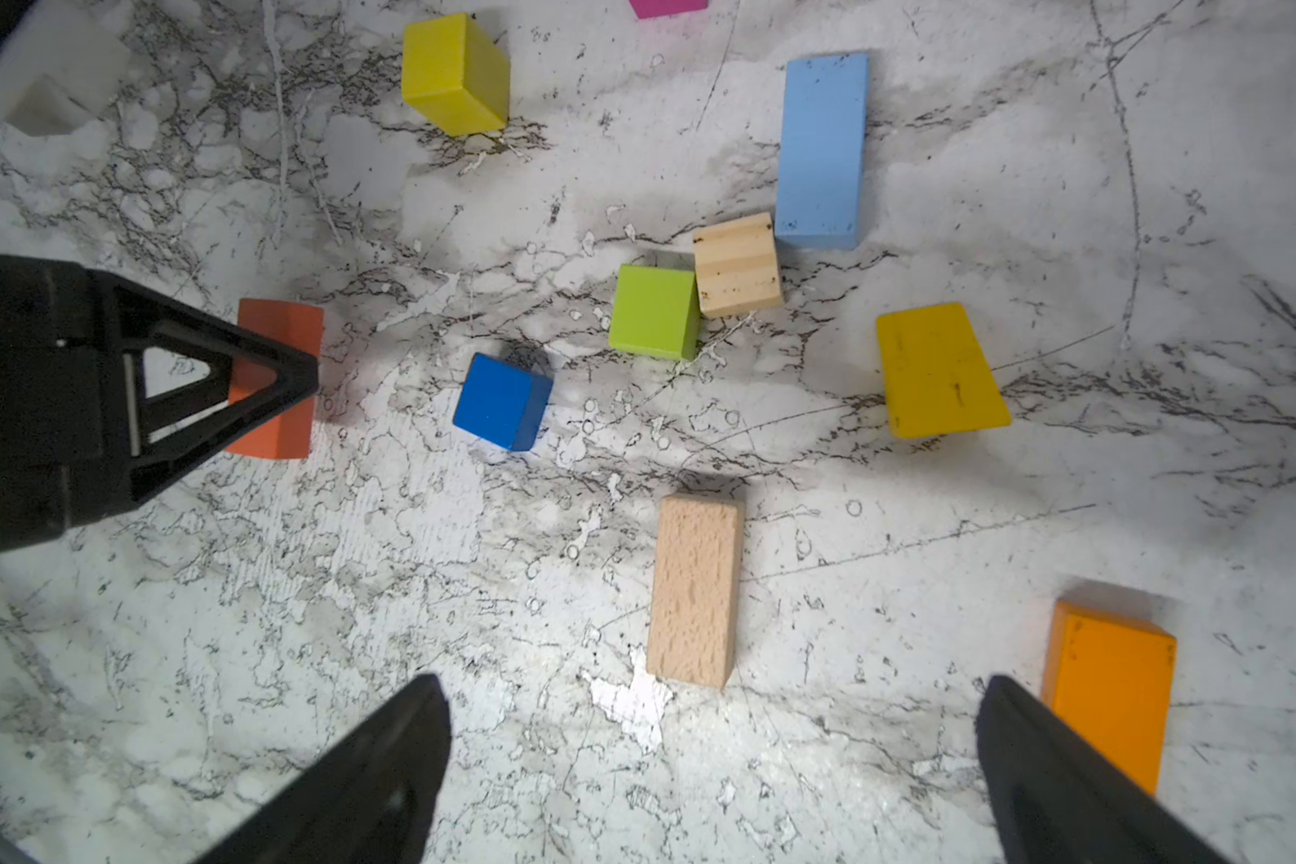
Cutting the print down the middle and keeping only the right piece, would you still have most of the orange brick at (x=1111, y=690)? yes
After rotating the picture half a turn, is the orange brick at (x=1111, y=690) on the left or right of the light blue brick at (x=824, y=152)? left
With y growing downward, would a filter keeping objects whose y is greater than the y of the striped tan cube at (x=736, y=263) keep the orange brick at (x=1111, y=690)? yes
